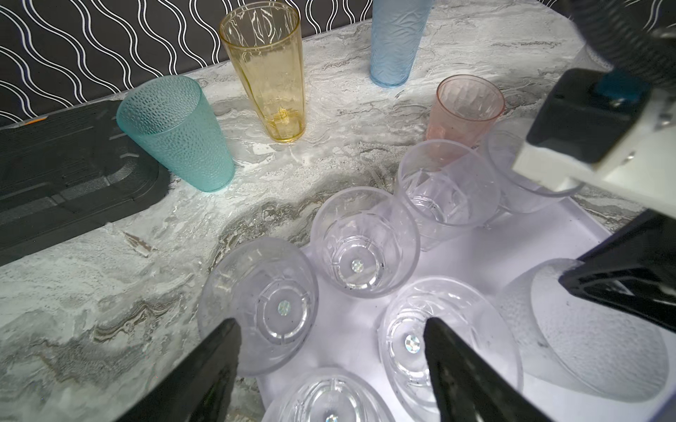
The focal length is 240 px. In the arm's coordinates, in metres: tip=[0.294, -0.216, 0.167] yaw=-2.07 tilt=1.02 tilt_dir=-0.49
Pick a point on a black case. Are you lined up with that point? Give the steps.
Black case: pixel (78, 176)
Going straight down, the gripper lands at: (335, 344)
Offset right in the picture ≈ -0.268 m
Offset up in the picture ≈ 0.143 m
Picture right, in the arm's axes = (cos(yaw), sin(yaw)) = (cos(-2.07), sin(-2.07)) = (-0.479, -0.878)
Picture up, in the arm's axes = (-sin(yaw), cos(yaw)) = (0.878, -0.479)
Move = offset right × picture right + offset up × picture up = -0.268 × (-0.479, -0.878) + 0.143 × (0.878, -0.479) = (0.254, 0.167) m
New position = tip + move = (0.294, -0.216) + (0.254, 0.167) = (0.548, -0.049) m
Distance to move = √(0.254² + 0.167²) = 0.304 m
Lined up (within 0.02 m)? 0.304 ≥ 0.02, so no
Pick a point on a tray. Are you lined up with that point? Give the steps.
Tray: pixel (487, 257)
Going straight down, the gripper lands at: (335, 344)
Offset right in the picture ≈ 0.167 m
Offset up in the picture ≈ 0.078 m
Picture right, in the arm's axes = (cos(yaw), sin(yaw)) = (cos(-2.07), sin(-2.07)) = (-0.479, -0.878)
Picture up, in the arm's axes = (-sin(yaw), cos(yaw)) = (0.878, -0.479)
Move = offset right × picture right + offset up × picture up = 0.167 × (-0.479, -0.878) + 0.078 × (0.878, -0.479) = (-0.012, -0.184) m
New position = tip + move = (0.294, -0.216) + (-0.012, -0.184) = (0.282, -0.400) m
Distance to move = √((-0.012)² + (-0.184)²) = 0.184 m
Lined up (within 0.02 m)? 0.184 ≥ 0.02, so no
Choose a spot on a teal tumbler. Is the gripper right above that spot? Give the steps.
Teal tumbler: pixel (165, 113)
Going straight down, the gripper lands at: (335, 344)
Offset right in the picture ≈ -0.185 m
Offset up in the picture ≈ 0.207 m
Picture right, in the arm's axes = (cos(yaw), sin(yaw)) = (cos(-2.07), sin(-2.07)) = (-0.479, -0.878)
Picture up, in the arm's axes = (-sin(yaw), cos(yaw)) = (0.878, -0.479)
Move = offset right × picture right + offset up × picture up = -0.185 × (-0.479, -0.878) + 0.207 × (0.878, -0.479) = (0.270, 0.063) m
New position = tip + move = (0.294, -0.216) + (0.270, 0.063) = (0.564, -0.153) m
Distance to move = √(0.270² + 0.063²) = 0.277 m
Lined up (within 0.02 m)? 0.277 ≥ 0.02, so no
